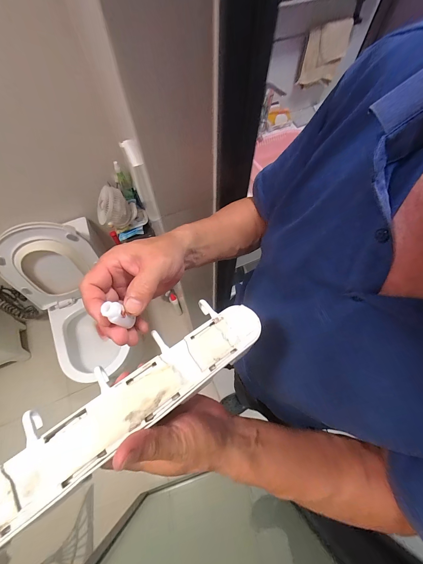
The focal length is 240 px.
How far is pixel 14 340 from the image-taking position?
1.433m

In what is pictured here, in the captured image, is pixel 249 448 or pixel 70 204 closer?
pixel 249 448

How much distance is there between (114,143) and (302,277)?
86.7 centimetres

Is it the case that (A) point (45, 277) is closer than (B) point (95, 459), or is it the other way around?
(B) point (95, 459)

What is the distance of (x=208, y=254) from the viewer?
356mm

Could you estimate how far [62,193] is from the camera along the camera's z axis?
0.950 meters

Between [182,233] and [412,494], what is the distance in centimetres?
37.3

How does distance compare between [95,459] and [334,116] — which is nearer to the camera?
[95,459]

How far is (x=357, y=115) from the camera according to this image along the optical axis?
0.216m

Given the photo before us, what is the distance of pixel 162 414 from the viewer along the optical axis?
8.18 inches

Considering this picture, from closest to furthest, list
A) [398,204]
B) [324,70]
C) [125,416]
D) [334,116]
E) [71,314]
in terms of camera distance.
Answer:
[398,204] → [125,416] → [334,116] → [324,70] → [71,314]

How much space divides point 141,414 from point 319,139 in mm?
322

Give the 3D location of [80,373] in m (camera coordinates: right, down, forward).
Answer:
(-0.600, 0.419, 1.082)

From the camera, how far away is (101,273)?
0.245m

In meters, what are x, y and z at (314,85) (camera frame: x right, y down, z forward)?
(0.426, -0.816, 0.984)

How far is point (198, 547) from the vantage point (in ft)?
3.013

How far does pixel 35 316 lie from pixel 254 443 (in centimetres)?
164.8

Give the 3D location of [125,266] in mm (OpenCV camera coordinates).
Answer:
(-94, -17, 257)

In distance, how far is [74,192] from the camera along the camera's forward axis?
97.1 centimetres

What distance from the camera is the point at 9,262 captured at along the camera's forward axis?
93.0cm

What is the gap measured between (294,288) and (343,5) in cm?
115.5

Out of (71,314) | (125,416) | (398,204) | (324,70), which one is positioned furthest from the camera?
(71,314)

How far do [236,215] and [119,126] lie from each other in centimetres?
65.8
